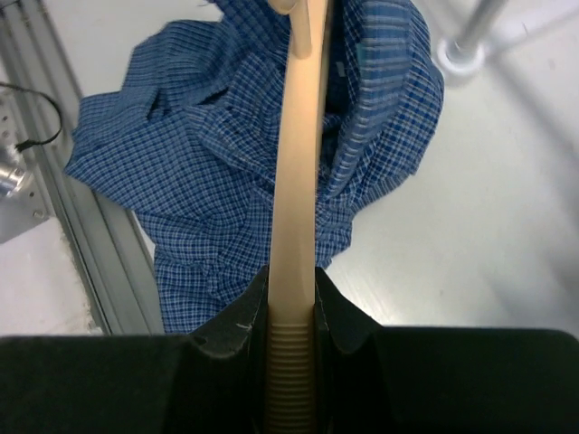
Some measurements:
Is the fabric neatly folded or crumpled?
crumpled
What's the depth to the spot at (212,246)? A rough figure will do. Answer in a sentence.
That's 15 in.
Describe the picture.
A black gripper is at a long, light wood-coloured piece that looks like a hanger, with crumpled dark blue checked fabric behind it over a pale surface.
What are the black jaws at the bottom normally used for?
gripping objects
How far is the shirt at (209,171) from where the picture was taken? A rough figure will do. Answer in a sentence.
It's about 15 in away.
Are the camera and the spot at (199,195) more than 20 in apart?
Nope.
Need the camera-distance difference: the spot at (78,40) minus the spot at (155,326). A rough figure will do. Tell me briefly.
Around 4 in, I think.
